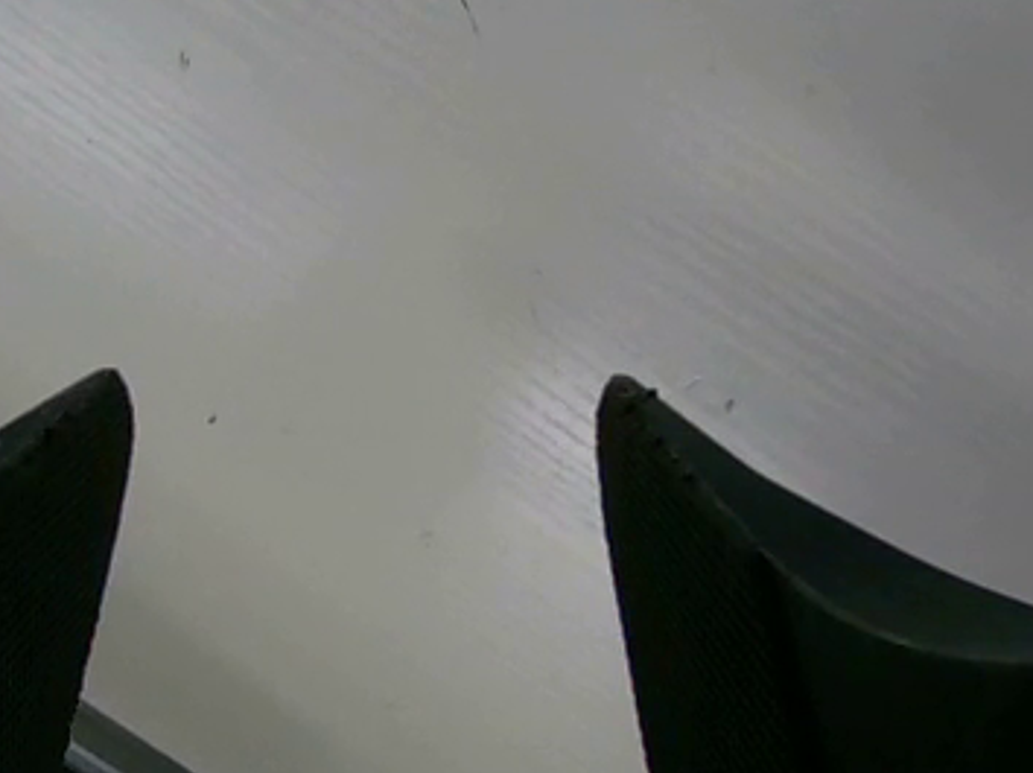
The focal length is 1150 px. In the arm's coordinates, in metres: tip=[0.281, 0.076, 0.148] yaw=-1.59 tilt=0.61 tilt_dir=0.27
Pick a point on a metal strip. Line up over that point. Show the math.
Metal strip: pixel (109, 756)
Where the gripper would land: (498, 175)
Gap right in the image ≈ -0.119 m
Gap up in the image ≈ -0.191 m
Image right, in the arm's axes = (cos(yaw), sin(yaw)) = (cos(-1.59), sin(-1.59)) = (-0.019, -1.000)
Image up, in the arm's axes = (-sin(yaw), cos(yaw)) = (1.000, -0.019)
Move = gap right × image right + gap up × image up = -0.119 × (-0.019, -1.000) + (-0.191) × (1.000, -0.019) = (-0.189, 0.123) m
New position = tip + move = (0.281, 0.076) + (-0.189, 0.123) = (0.092, 0.199) m
Length of the move = √((-0.189)² + 0.123²) = 0.225 m
Lined up before moving (within 0.02 m)? 0.225 ≥ 0.02, so no
